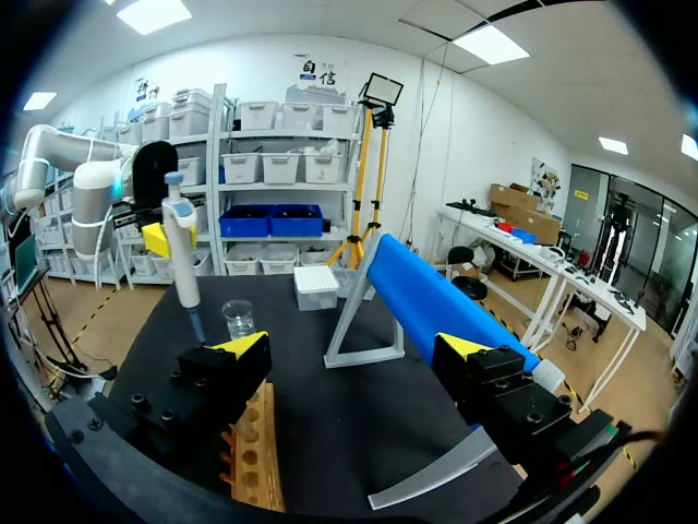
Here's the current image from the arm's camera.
- Report the depth value at the spot at (531, 265).
- About 2.62 metres.
- The spot at (526, 200) nearer to the lens than the spot at (382, 69)? Reply YES or NO.
- NO.
- How far does the camera sit from the spot at (478, 161)?
- About 2.60 metres.
- Judge whether the spot at (386, 333) lies more than 0.3 metres away from the camera. Reply YES or NO.
- YES.
- Tell me the distance between the spot at (259, 142) and the spot at (531, 265).
- About 3.76 metres.
- depth from camera for the spot at (206, 84)
- About 1.49 metres.
